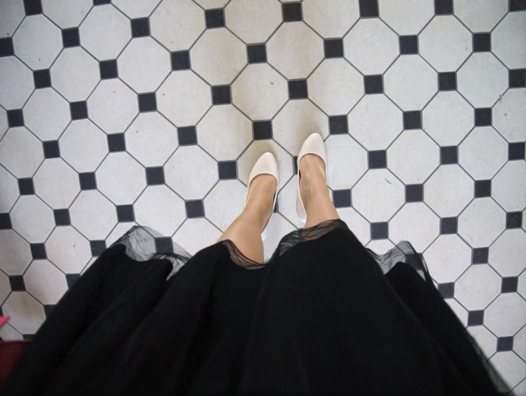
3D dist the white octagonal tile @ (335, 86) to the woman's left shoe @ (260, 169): 31 centimeters
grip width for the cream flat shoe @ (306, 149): 8 centimeters
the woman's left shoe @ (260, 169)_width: 8 centimeters
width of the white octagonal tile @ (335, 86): 15 centimeters
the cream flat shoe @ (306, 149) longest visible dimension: 24 centimeters
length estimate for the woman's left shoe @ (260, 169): 24 centimeters
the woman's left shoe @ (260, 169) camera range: 105 centimeters
